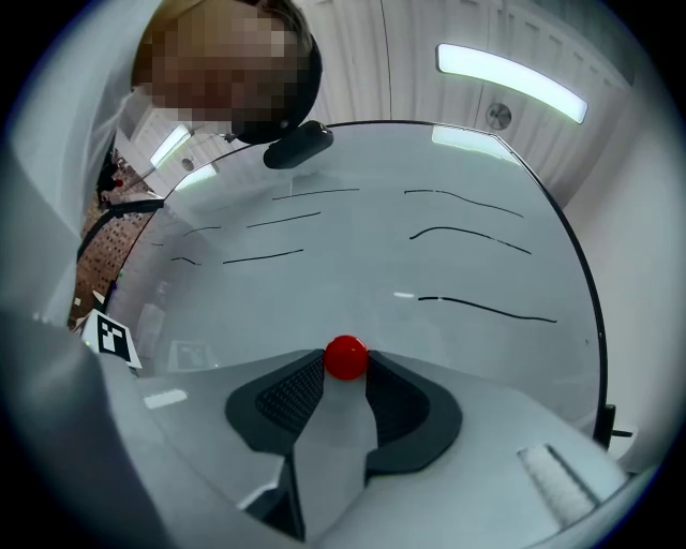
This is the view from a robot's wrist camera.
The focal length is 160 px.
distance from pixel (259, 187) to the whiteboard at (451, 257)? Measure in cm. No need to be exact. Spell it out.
Twenty-nine centimetres
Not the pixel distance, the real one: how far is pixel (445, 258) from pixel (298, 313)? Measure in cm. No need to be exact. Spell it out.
Thirteen centimetres
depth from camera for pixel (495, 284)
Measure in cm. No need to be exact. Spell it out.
Eleven centimetres
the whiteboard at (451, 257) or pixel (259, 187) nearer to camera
The whiteboard at (451, 257)
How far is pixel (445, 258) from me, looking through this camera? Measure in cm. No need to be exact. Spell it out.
Twelve centimetres
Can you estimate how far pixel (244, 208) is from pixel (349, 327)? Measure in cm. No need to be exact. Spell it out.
Twenty-three centimetres
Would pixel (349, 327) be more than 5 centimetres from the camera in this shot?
Yes
